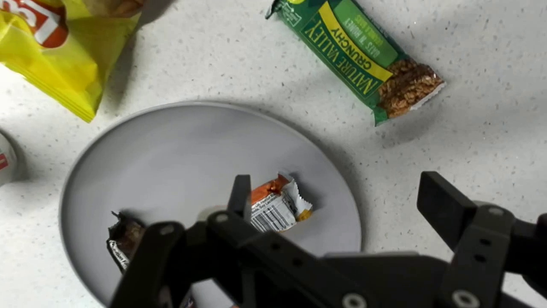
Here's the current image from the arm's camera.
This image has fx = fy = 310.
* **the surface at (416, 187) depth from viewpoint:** 10.7 in
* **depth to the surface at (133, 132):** 9.7 in
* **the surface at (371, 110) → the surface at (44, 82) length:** 9.4 in
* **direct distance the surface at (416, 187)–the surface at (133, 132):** 9.5 in
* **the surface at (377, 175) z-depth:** 10.6 in
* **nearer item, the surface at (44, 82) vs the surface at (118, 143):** The surface at (44, 82)
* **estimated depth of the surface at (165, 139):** 10.0 in
